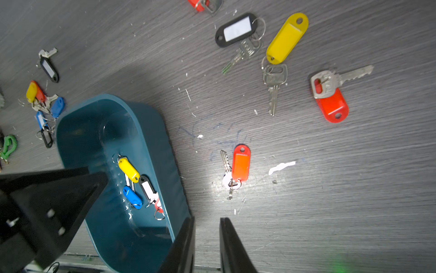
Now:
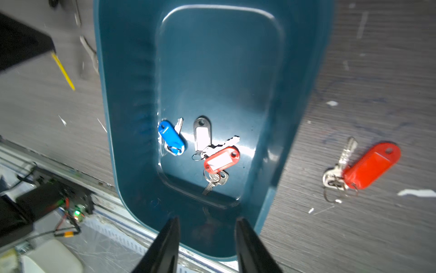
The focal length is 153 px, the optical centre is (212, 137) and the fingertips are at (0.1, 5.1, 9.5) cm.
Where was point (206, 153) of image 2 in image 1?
[154, 199]
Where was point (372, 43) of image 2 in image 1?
[197, 100]
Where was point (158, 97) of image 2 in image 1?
[114, 174]
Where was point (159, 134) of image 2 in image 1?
[125, 197]
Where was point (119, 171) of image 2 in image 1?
[96, 241]
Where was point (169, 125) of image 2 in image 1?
[128, 188]
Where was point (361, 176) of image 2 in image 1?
[241, 172]
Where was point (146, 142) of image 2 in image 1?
[114, 208]
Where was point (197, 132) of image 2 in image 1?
[143, 186]
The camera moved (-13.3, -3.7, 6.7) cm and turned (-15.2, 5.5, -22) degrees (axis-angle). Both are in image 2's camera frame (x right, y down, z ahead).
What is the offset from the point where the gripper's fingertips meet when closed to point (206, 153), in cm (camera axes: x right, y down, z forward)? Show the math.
Same point in image 1: (154, 199)
Lens distortion: small
Without the rotation = (154, 199) rotated by (15.2, -5.5, 22) degrees = (129, 130)
Disparity in x = 129 - 206 = -77 px
Pixels from centre = 129 - 212 = -83 px
Depth = (focal length × move right - pixels from centre × move ahead) / disparity = (153 × (-13.3) - (-83) × 6.7) / (-77) = (-2034.9 - (-556.1)) / (-77) = -1478.8 / (-77) = 19.2 cm
Right of the camera = (x - centre x) × depth / focal length = (206 - 212) × 19.2 / 153 = -0.8 cm
Down from the camera = (y - centre y) × depth / focal length = (153 - 137) × 19.2 / 153 = 2.0 cm
Offset = (right, down, depth) - fingertips = (-0.8, 2.0, 19.2) - (0.1, 5.1, 9.5) = (-0.9, -3.1, 9.7) cm
Between the fingers? no
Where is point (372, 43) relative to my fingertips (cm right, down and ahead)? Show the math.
Same point in image 1: (197, 100)
Lens distortion: small
Without the rotation = (197, 100) rotated by (15.2, -5.5, 22) degrees = (205, 47)
Disparity in x = 205 - 372 = -167 px
Pixels from centre = 205 - 212 = -7 px
Depth = (focal length × move right - pixels from centre × move ahead) / disparity = (153 × (-13.3) - (-7) × 6.7) / (-167) = (-2034.9 - (-46.9)) / (-167) = -1988 / (-167) = 11.9 cm
Right of the camera ≈ 12.6 cm
Down from the camera ≈ -6.8 cm
Offset = (right, down, depth) - fingertips = (12.6, -6.8, 11.9) - (0.1, 5.1, 9.5) = (12.5, -11.9, 2.4) cm
Between the fingers? no
